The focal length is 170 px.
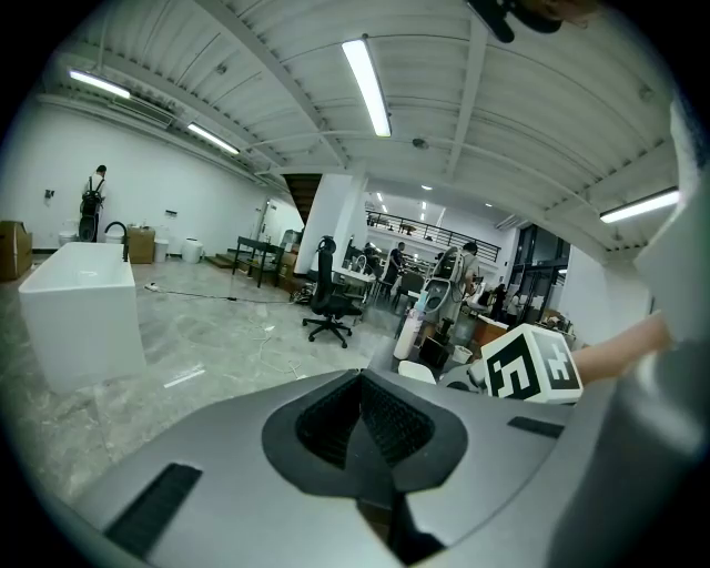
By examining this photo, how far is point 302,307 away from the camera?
2705 millimetres

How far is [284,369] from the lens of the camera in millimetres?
1219

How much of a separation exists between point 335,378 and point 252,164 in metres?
5.508

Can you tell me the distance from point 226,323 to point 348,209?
8.353ft

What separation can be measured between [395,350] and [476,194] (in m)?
3.013

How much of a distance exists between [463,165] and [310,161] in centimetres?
303.8

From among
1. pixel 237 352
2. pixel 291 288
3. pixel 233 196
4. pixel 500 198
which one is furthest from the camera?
pixel 233 196

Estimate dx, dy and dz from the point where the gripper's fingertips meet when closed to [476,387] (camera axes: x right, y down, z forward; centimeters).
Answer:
(13.1, 6.4, 4.6)

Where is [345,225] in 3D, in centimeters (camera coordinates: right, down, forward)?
(-22.5, -110.3, 285.9)

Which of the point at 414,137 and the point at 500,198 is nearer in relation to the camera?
the point at 414,137

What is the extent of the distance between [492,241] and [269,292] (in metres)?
7.562

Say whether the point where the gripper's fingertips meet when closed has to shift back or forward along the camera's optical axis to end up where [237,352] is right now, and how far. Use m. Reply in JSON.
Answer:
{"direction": "forward", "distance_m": 1.078}

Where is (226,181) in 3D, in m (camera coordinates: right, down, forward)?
(-3.483, -2.835, 3.335)

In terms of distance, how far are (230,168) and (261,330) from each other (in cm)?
438.3

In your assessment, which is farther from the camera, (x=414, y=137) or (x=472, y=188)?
(x=472, y=188)

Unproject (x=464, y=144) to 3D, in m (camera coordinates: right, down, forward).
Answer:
(1.212, -1.645, 1.382)

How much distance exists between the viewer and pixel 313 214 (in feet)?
10.744

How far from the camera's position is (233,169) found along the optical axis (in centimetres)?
317.5

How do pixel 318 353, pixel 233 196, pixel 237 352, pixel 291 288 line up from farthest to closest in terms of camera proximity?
pixel 233 196
pixel 291 288
pixel 318 353
pixel 237 352

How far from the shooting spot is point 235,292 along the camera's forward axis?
2367mm

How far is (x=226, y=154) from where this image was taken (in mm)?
2834

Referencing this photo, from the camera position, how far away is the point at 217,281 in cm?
251.0

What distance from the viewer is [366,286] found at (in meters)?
2.620

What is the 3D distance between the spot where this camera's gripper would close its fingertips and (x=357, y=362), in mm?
1714

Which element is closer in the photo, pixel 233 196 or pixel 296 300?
pixel 296 300

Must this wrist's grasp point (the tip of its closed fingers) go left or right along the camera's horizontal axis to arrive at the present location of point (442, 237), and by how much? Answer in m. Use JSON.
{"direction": "right", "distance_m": 3.157}

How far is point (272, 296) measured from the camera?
2.725 meters
